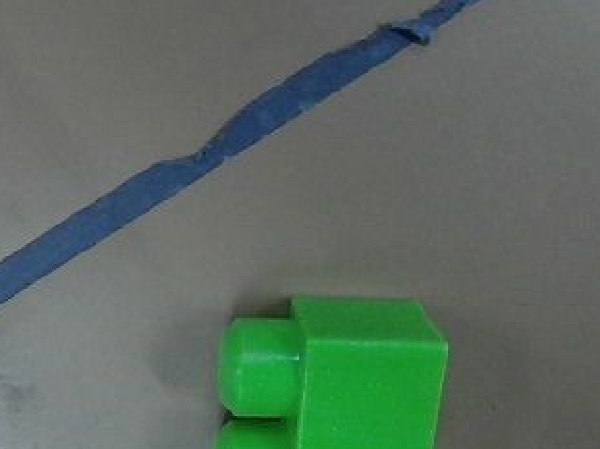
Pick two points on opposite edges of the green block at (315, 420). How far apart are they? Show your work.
Real size ≈ 5.7 cm
Opposite edges: (236, 416), (435, 427)
Size in pixels = √((435 − 236)² + (427 − 416)²) = 199 px
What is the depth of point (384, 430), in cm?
23.7
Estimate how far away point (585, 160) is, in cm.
25.2
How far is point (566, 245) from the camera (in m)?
0.260
